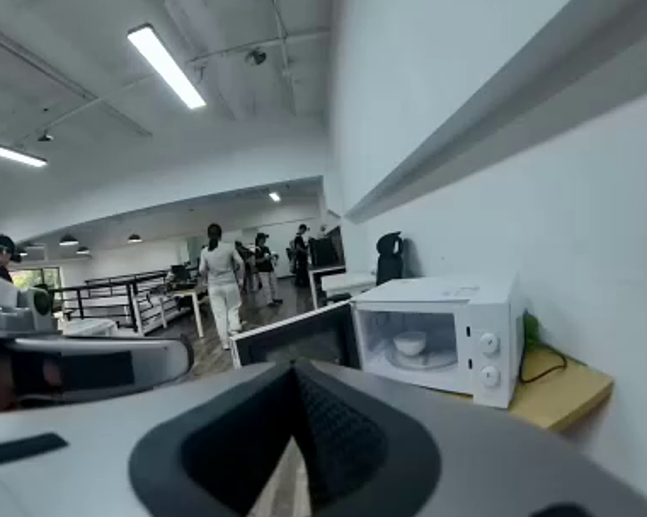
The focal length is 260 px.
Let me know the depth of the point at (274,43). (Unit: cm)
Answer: 197.2 cm
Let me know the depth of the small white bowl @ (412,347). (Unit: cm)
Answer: 74.4 cm
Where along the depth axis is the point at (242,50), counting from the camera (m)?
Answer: 1.965 m
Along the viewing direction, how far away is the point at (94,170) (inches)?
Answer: 124.7 in
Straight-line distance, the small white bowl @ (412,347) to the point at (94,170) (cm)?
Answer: 504.7 cm
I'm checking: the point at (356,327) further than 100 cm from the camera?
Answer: no
